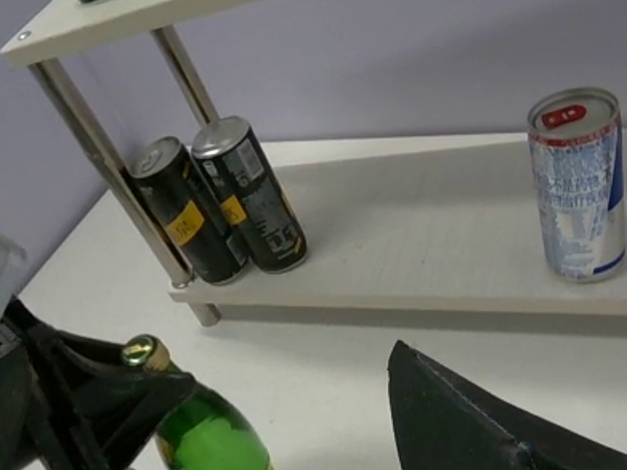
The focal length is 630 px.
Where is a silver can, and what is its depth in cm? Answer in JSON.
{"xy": [576, 122], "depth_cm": 38.5}
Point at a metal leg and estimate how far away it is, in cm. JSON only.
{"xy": [194, 82], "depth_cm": 65.6}
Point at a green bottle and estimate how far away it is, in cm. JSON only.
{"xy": [212, 451], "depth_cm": 41.8}
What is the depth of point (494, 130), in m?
0.71
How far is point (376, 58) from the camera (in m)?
0.72
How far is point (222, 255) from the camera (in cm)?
60.4
